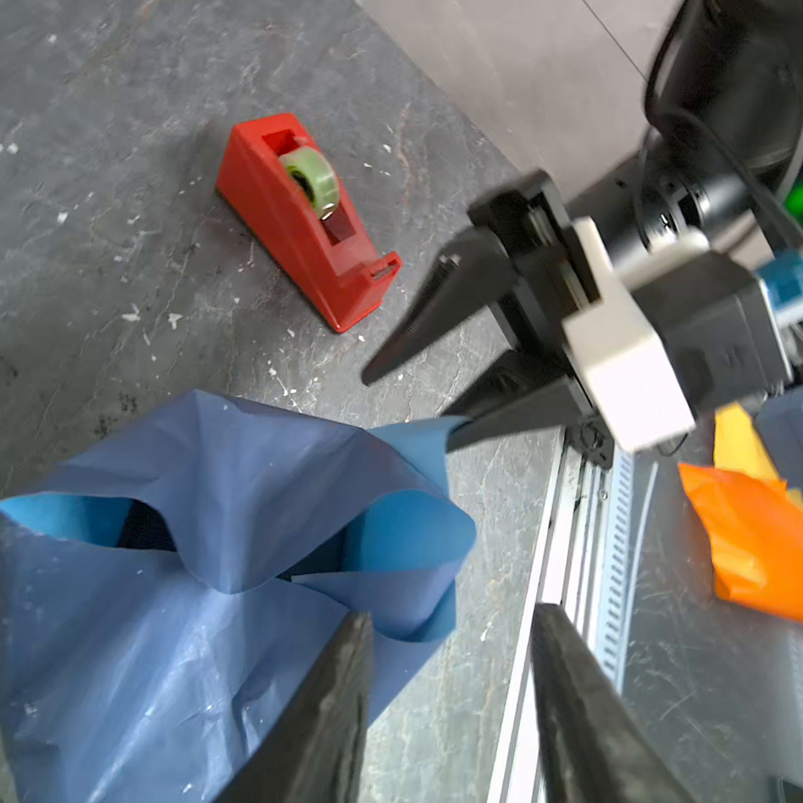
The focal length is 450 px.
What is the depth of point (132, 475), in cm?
15.4
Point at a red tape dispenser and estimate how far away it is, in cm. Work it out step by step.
Location: (297, 229)
Endpoints: (265, 247), (344, 188)
Size in the image = sqrt((344 - 265)^2 + (247 - 188)^2) = 99 px
Real size: about 8.0 cm
Distance from the camera = focal length * real size / size in the image = 450 * 8.0 / 99 = 36.4 cm
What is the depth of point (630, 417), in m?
0.114
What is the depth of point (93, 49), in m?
0.355
